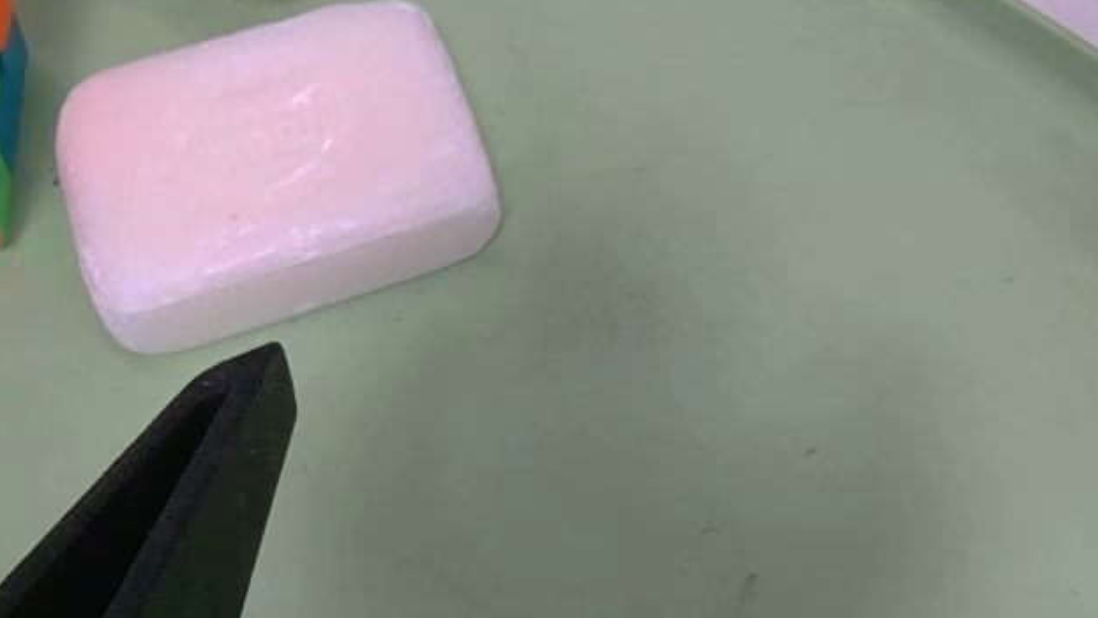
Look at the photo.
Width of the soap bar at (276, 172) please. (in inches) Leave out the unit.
3.3
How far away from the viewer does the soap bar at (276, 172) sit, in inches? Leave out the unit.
9.3
